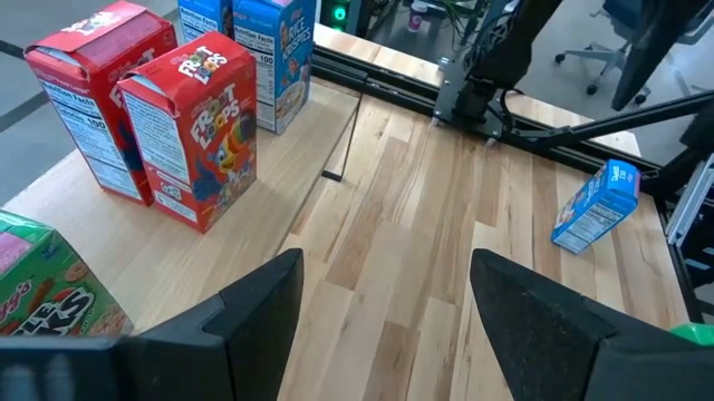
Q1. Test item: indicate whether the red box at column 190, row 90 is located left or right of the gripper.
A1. left

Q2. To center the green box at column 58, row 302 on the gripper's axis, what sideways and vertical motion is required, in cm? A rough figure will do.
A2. left: 14cm / down: 4cm

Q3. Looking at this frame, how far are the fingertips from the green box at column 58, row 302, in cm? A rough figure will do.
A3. ~15cm

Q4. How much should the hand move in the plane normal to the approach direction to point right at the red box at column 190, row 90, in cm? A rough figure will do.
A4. left: 10cm / up: 5cm

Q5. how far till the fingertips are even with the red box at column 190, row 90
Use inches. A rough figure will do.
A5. ~4in

